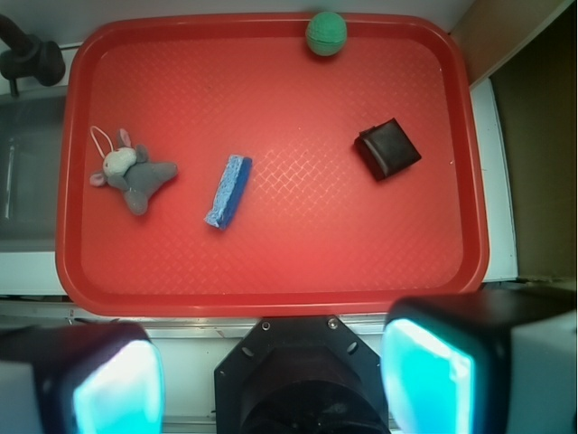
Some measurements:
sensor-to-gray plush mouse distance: 26 centimetres
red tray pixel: (272, 299)
